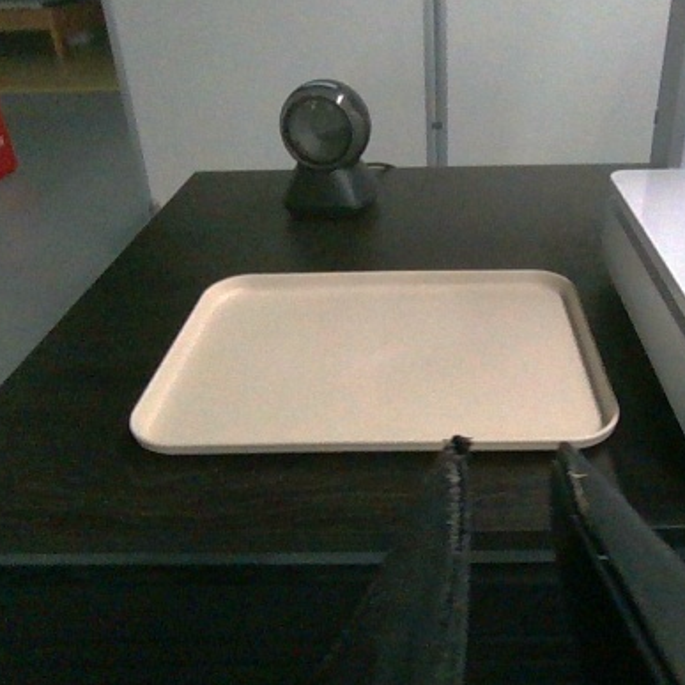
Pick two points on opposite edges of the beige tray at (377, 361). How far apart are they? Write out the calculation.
Real size ≈ 30.2 cm
Endpoints: (161, 365), (599, 358)
Size in pixels = √((599 − 161)² + (365 − 358)²) = 438 px
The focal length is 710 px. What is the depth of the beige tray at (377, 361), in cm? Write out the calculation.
Depth = focal length × real size / size in pixels = 710 × 30.2 / 438 = 49.0 cm
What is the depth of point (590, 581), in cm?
8.3
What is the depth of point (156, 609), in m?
0.394
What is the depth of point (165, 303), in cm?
59.0
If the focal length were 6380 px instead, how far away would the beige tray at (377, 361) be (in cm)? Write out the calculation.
Depth = focal length × real size / size in pixels = 6380 × 30.2 / 438 = 439.9 cm
